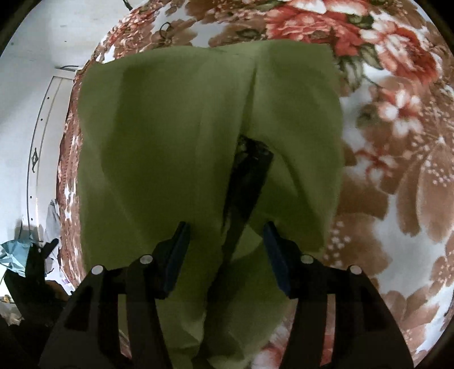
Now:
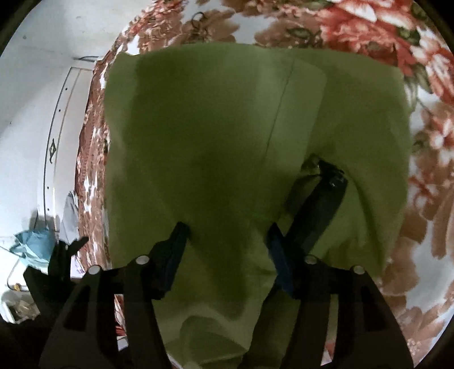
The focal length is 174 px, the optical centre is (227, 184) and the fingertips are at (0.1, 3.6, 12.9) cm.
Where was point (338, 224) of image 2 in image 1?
[270, 202]
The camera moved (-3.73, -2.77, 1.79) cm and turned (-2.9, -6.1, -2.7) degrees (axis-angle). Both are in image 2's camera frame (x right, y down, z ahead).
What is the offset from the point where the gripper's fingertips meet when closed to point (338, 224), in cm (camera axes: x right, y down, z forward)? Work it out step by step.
In image 1: (270, 202)
Lens distortion: too large to triangulate
Depth by eye ≈ 11.6 cm
Right of the camera ≈ 8.9 cm
Down from the camera ≈ 3.2 cm
Offset = (right, down, depth) - fingertips = (8.9, 3.2, 11.6) - (0.1, 3.6, 12.9) = (8.8, -0.4, -1.3) cm
Would closing now pinch that exact spot? no
